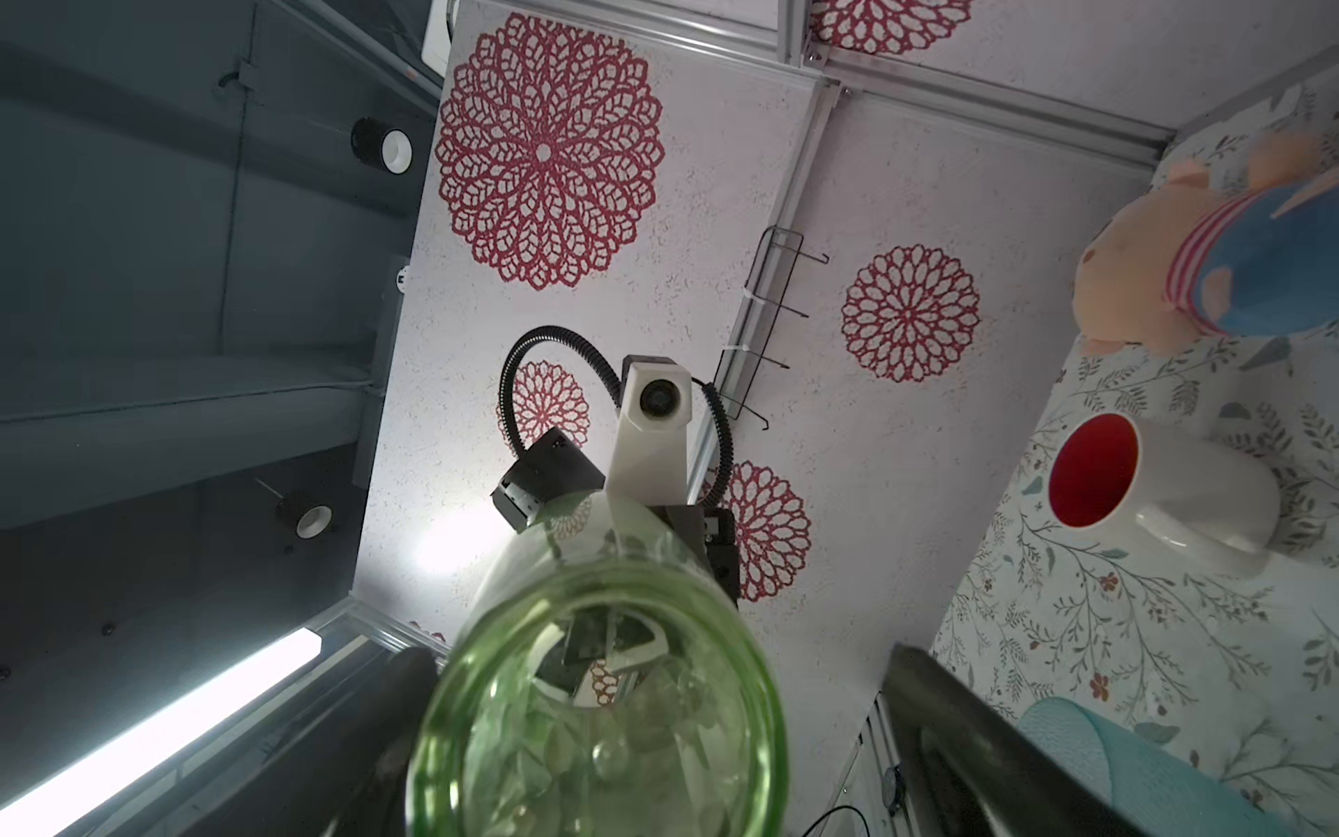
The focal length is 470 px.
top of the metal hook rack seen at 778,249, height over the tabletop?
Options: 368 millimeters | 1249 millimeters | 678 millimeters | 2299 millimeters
368 millimeters
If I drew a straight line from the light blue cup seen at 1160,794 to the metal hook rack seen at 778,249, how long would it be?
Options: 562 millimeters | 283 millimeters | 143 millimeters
562 millimeters
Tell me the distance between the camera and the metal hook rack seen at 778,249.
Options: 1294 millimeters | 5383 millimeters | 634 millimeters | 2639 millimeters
634 millimeters
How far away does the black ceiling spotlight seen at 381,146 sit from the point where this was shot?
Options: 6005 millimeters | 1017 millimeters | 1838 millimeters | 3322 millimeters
1838 millimeters
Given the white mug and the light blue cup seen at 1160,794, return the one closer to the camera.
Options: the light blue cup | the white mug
the light blue cup
